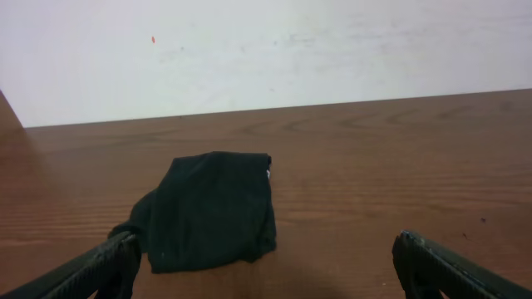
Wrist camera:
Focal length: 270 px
the dark cloth est. width: 170 millimeters
range to the dark cloth: 308 millimeters
